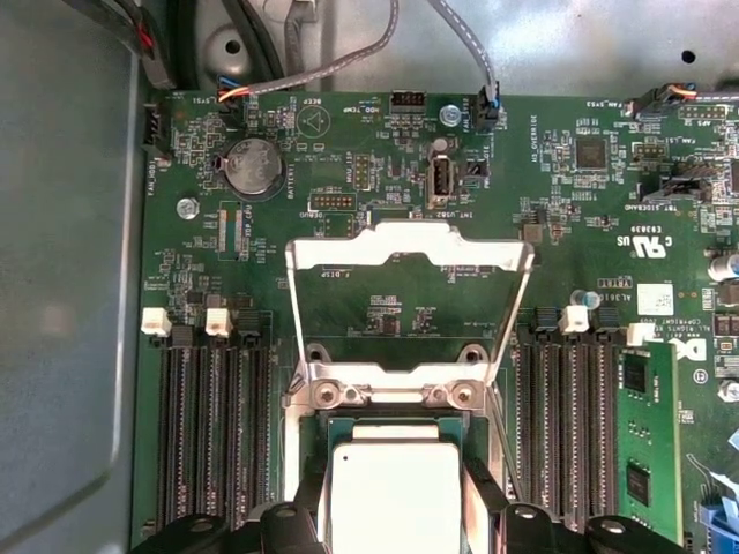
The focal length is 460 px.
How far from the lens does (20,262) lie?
10.9 centimetres

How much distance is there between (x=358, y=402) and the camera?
153 mm

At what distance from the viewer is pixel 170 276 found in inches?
6.39

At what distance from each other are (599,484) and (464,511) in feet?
0.164

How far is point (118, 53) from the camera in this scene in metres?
0.151

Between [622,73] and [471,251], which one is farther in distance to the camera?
[622,73]

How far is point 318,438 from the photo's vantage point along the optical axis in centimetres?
15.4

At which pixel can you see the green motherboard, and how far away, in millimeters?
[381,151], 166 millimeters

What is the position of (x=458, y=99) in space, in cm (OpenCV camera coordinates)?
(3.3, -6.7, 16.7)

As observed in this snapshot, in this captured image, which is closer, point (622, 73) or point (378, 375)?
point (378, 375)

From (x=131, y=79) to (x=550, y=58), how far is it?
16.1 centimetres

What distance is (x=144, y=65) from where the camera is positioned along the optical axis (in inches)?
5.96

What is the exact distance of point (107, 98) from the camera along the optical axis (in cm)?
14.5

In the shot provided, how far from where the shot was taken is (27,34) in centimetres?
11.1

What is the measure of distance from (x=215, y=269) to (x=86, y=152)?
5.3 centimetres

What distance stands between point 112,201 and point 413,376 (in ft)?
0.377

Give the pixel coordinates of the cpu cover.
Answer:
[404, 245]

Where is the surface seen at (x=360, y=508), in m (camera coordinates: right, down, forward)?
(-0.003, 0.071, 0.143)

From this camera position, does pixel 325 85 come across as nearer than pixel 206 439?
No
